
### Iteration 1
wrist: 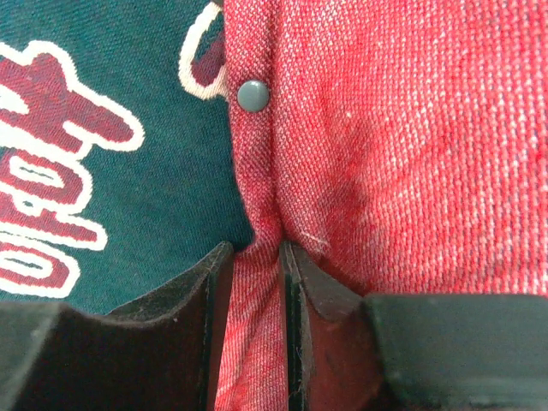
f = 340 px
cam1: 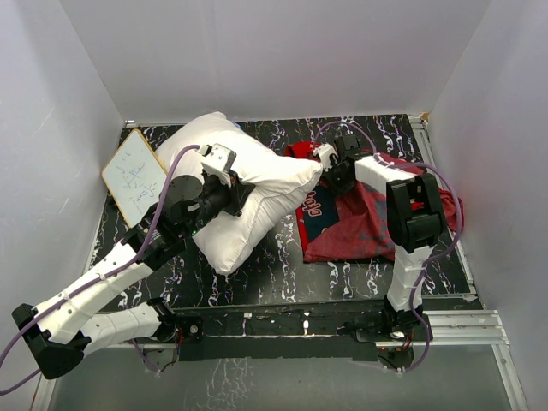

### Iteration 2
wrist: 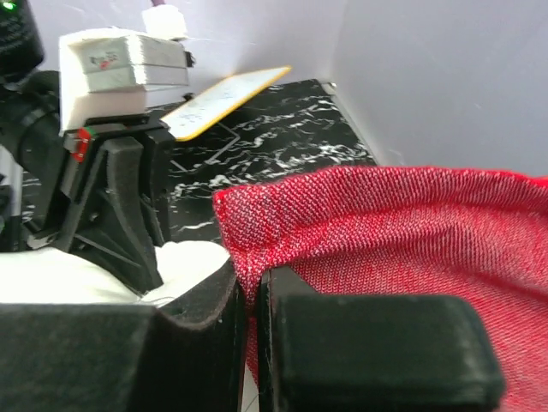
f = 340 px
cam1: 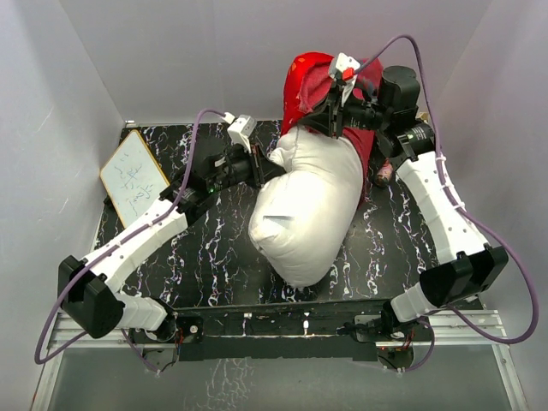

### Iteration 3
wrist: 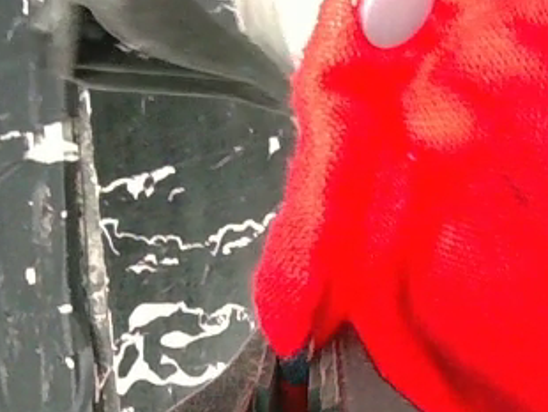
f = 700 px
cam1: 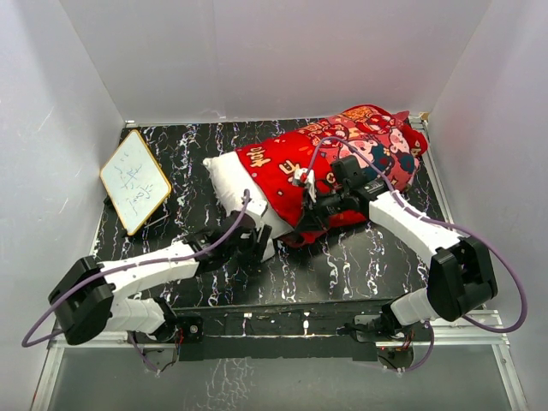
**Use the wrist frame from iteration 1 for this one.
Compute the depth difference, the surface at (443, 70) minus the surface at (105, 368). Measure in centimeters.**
4.3 centimeters.

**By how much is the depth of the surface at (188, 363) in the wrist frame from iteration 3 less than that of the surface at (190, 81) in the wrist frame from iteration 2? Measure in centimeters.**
47.7 centimeters.

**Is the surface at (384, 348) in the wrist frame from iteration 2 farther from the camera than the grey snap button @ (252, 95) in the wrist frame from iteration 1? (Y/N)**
N.

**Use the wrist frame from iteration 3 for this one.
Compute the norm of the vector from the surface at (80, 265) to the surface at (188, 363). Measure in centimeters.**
8.0 centimeters.

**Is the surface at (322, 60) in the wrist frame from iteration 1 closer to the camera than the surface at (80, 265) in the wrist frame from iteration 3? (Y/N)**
Y.

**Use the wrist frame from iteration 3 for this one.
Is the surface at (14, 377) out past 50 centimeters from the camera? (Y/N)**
N.

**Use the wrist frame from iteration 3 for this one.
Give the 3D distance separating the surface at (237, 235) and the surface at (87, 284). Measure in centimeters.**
8.6 centimeters.

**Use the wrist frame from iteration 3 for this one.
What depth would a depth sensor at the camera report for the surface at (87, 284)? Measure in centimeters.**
35.3 centimeters.

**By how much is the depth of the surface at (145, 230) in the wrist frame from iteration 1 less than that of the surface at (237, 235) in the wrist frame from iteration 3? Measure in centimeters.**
17.5 centimeters.

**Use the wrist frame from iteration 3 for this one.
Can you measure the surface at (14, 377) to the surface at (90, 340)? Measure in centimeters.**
4.8 centimeters.

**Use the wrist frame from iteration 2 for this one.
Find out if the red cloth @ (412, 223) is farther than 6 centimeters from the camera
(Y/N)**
Y.

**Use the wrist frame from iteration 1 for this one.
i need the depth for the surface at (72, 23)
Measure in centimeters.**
11.3 centimeters.

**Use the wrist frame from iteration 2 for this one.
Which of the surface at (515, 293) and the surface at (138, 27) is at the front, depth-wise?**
The surface at (515, 293).

